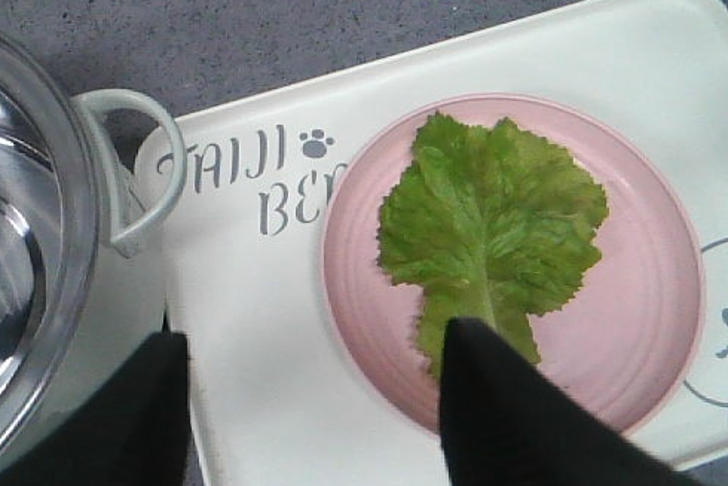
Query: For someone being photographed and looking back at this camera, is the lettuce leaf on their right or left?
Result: left
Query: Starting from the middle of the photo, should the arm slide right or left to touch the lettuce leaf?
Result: right
